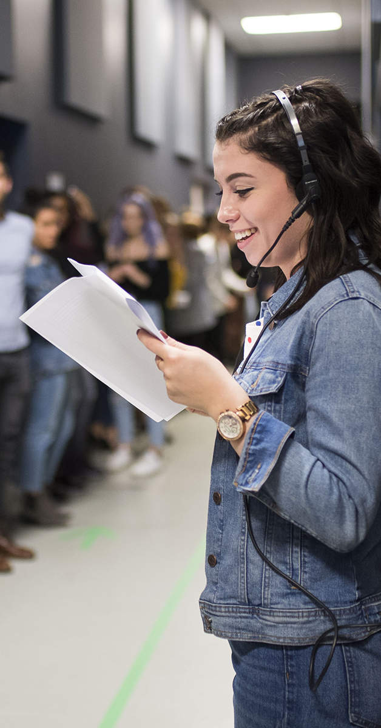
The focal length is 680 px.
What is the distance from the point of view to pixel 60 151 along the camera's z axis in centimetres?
572

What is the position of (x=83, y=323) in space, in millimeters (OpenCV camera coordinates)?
(-172, -66, 1092)

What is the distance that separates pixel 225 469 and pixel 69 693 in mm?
1674

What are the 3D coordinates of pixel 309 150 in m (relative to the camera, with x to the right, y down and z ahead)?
(0.16, -0.29, 0.93)

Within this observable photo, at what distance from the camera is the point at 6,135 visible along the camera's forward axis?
510 cm

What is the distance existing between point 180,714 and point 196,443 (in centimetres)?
333

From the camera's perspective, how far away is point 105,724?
6.90ft

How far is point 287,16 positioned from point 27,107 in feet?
21.3

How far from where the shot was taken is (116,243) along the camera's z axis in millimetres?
4621

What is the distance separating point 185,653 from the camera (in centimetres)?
252

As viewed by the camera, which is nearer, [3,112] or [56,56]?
[3,112]

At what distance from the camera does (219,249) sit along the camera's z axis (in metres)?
7.23

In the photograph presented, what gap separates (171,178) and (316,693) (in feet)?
29.4

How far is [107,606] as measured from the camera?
285 cm

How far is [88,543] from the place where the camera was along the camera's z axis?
3496 mm

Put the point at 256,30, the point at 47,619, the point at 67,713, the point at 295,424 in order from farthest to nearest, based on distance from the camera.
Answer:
the point at 256,30 > the point at 47,619 > the point at 67,713 > the point at 295,424

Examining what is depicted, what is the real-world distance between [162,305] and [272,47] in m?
9.59

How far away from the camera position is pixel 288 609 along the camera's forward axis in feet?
2.98

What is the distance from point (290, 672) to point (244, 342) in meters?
0.49

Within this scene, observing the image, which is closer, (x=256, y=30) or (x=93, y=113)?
(x=93, y=113)

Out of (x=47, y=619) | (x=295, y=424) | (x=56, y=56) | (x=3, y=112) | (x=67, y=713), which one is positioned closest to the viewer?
(x=295, y=424)

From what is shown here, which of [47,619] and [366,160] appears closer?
[366,160]

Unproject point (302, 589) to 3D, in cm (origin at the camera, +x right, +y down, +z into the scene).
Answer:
(15, 30, 90)
